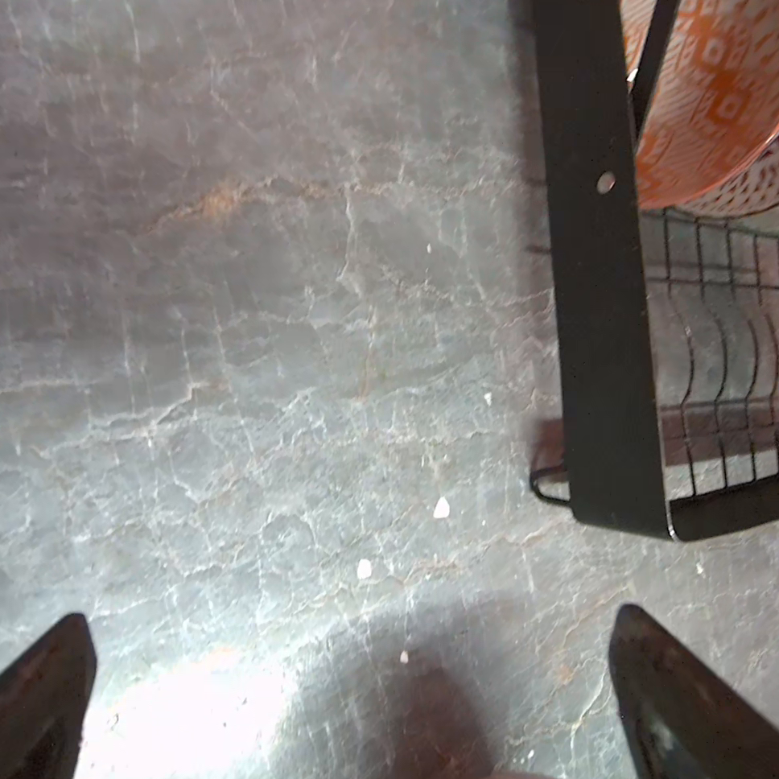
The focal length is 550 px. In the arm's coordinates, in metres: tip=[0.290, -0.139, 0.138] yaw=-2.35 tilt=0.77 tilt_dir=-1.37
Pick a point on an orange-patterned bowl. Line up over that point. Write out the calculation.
Orange-patterned bowl: pixel (736, 59)
Going straight down, the gripper lands at: (183, 522)
Offset right in the image ≈ 0.255 m
Offset up in the image ≈ 0.208 m
Image right, in the arm's axes = (cos(yaw), sin(yaw)) = (cos(-2.35), sin(-2.35)) = (-0.703, -0.711)
Image up, in the arm's axes = (-sin(yaw), cos(yaw)) = (0.711, -0.703)
Move = offset right × image right + offset up × image up = 0.255 × (-0.703, -0.711) + 0.208 × (0.711, -0.703) = (-0.031, -0.328) m
Goal = tip + move = (0.290, -0.139) + (-0.031, -0.328) = (0.259, -0.467) m
Distance to move = √((-0.031)² + (-0.328)²) = 0.329 m
Lined up already (within 0.02 m)? 0.329 ≥ 0.02, so no
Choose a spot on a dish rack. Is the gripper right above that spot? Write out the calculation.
Dish rack: pixel (731, 388)
Going straight down, the gripper lands at: (183, 522)
Offset right in the image ≈ 0.389 m
Offset up in the image ≈ 0.056 m
Image right, in the arm's axes = (cos(yaw), sin(yaw)) = (cos(-2.35), sin(-2.35)) = (-0.703, -0.711)
Image up, in the arm's axes = (-sin(yaw), cos(yaw)) = (0.711, -0.703)
Move = offset right × image right + offset up × image up = 0.389 × (-0.703, -0.711) + 0.056 × (0.711, -0.703) = (-0.234, -0.316) m
Goal = tip + move = (0.290, -0.139) + (-0.234, -0.316) = (0.056, -0.455) m
Distance to move = √((-0.234)² + (-0.316)²) = 0.393 m
Lined up (within 0.02 m)? 0.393 ≥ 0.02, so no
